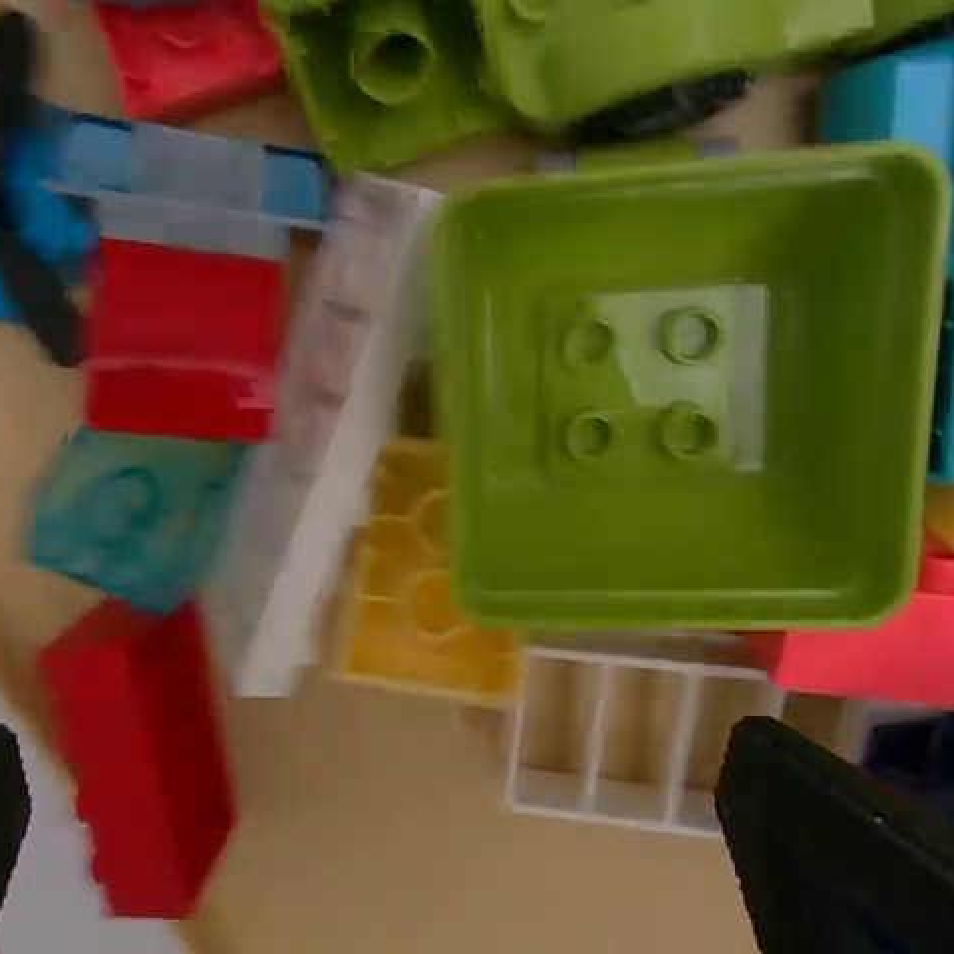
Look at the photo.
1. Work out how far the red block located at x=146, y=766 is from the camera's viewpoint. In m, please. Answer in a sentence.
From the lens, the red block located at x=146, y=766 is about 0.157 metres away.
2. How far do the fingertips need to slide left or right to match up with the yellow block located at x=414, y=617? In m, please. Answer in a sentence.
The sideways correction needed to align the end effector with the yellow block located at x=414, y=617 is 0.007 metres right.
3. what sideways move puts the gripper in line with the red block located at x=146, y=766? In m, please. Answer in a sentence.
The side offset from the fingertips to the red block located at x=146, y=766 works out to 0.046 metres left.
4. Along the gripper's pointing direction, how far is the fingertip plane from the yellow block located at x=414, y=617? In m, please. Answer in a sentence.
In the gripper's forward direction, the gap from the tips to the yellow block located at x=414, y=617 measures 0.046 metres.
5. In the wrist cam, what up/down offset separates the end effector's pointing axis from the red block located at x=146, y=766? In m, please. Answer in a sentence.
According to the wrist camera, the red block located at x=146, y=766 sits relative to the claw's center line at 0.048 metres down.
